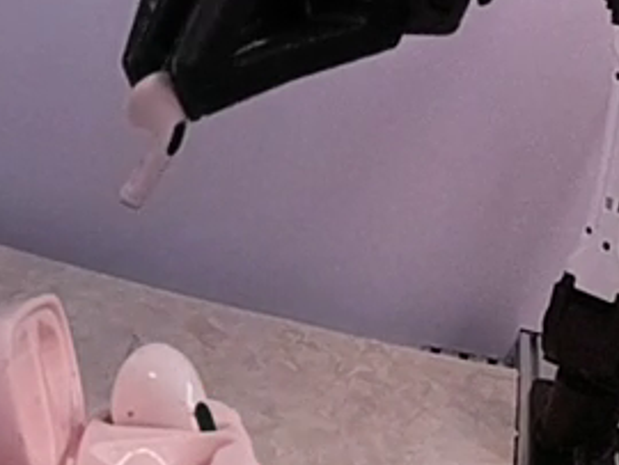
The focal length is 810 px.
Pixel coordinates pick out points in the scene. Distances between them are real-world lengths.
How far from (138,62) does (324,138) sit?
661mm

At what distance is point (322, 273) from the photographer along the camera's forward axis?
87.3cm

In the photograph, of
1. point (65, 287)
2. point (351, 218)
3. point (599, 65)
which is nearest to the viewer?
point (599, 65)

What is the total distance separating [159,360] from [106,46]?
0.806 metres

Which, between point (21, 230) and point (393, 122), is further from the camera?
point (21, 230)

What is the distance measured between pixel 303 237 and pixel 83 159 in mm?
269

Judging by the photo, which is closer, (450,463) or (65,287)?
(450,463)

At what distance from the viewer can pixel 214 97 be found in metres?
0.176

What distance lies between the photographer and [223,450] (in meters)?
0.086

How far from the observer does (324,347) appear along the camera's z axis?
76.3cm

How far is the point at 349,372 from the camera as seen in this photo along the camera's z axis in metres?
0.721

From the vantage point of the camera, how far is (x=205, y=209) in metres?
0.881

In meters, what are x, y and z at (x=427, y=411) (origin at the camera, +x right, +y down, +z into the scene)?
(0.102, 0.151, 0.673)

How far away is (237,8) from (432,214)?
2.206 ft

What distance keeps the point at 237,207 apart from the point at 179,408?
0.781 m

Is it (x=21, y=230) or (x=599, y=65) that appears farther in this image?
(x=21, y=230)

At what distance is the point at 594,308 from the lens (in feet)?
1.832

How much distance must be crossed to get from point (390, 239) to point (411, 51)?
19.4cm

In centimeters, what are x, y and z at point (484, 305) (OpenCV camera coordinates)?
(18.5, 7.9, 84.3)

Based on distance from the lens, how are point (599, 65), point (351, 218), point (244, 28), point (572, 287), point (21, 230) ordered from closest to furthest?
point (244, 28)
point (572, 287)
point (599, 65)
point (351, 218)
point (21, 230)

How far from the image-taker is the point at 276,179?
0.852 meters

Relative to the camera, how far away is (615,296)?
0.548 metres

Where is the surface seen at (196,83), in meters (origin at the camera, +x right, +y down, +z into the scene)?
(-0.024, -0.032, 0.169)
